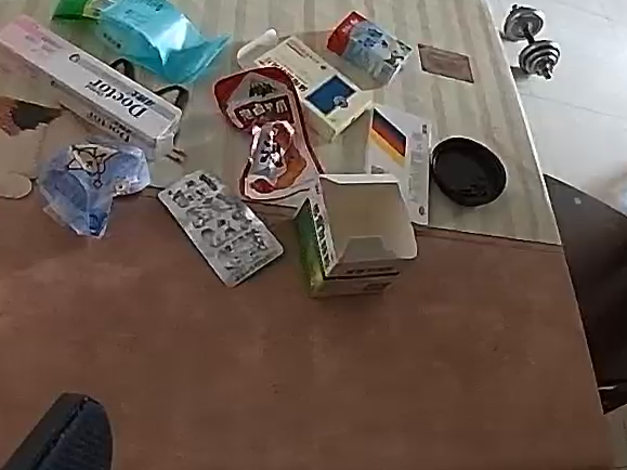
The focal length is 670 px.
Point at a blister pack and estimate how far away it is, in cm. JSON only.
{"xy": [220, 226], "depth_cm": 59.2}
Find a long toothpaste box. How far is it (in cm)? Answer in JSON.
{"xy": [90, 86], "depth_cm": 58.5}
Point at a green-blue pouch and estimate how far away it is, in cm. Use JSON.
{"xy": [133, 15], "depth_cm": 63.7}
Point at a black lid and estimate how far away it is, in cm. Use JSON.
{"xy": [469, 172], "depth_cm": 75.3}
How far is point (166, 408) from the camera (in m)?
0.485
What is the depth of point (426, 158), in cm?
74.0
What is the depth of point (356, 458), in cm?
52.6
